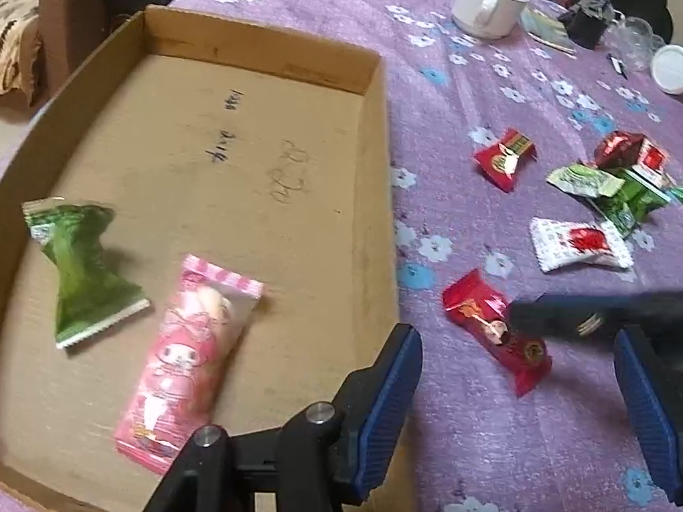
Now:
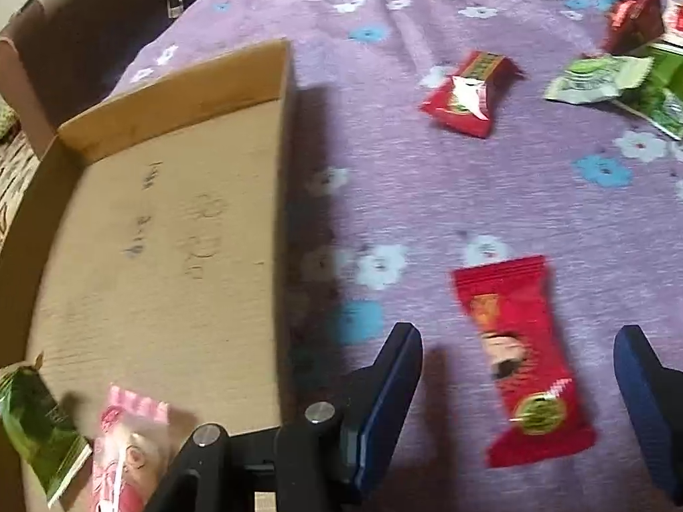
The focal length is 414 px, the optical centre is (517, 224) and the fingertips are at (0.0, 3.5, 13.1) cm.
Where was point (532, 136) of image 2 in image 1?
[536, 203]
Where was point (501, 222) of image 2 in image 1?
[511, 249]
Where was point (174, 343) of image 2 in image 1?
[255, 243]
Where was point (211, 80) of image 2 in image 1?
[308, 51]
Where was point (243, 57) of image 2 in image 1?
[344, 48]
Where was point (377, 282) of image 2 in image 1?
[432, 257]
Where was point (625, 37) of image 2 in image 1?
[611, 160]
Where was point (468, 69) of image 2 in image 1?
[509, 142]
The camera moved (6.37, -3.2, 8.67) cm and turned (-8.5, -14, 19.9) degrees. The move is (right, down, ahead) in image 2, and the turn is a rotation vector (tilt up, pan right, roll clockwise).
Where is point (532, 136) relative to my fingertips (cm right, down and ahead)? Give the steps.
Same point in image 1: (536, 203)
Lens distortion: small
Corrected for the turn = (536, 203) rotated by (8.5, 14, -19.9) degrees = (620, 116)
Parallax in x = 620 − 532 = 88 px
Pixels from centre = 620 − 517 = 103 px
Depth = (focal length × move right − pixels from centre × move ahead) / parallax = (414 × 6.37 − 103 × 8.67) / 88 = (2637.18 − 893.01) / 88 = 1744.17 / 88 = 19.8 cm
Right of the camera = (x − centre x) × depth / focal length = (532 − 517) × 19.8 / 414 = 0.7 cm
Down from the camera = (y − centre y) × depth / focal length = (136 − 224) × 19.8 / 414 = -4.2 cm
Offset = (right, down, depth) − fingertips = (0.7, -4.2, 19.8) − (0.0, 3.5, 13.1) = (0.7, -7.7, 6.7) cm
Between the fingers? no
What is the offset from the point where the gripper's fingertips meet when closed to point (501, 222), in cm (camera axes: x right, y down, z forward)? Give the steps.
Same point in image 1: (511, 249)
Lens distortion: small
Corrected for the turn = (511, 249) rotated by (8.5, 14, -19.9) degrees = (610, 171)
Parallax in x = 610 − 501 = 109 px
Pixels from centre = 610 − 517 = 93 px
Depth = (focal length × move right − pixels from centre × move ahead) / parallax = (414 × 6.37 − 93 × 8.67) / 109 = (2637.18 − 806.31) / 109 = 1830.87 / 109 = 16.8 cm
Right of the camera = (x − centre x) × depth / focal length = (501 − 517) × 16.8 / 414 = -0.6 cm
Down from the camera = (y − centre y) × depth / focal length = (222 − 224) × 16.8 / 414 = -0.1 cm
Offset = (right, down, depth) − fingertips = (-0.6, -0.1, 16.8) − (0.0, 3.5, 13.1) = (-0.6, -3.6, 3.7) cm
Between the fingers? no
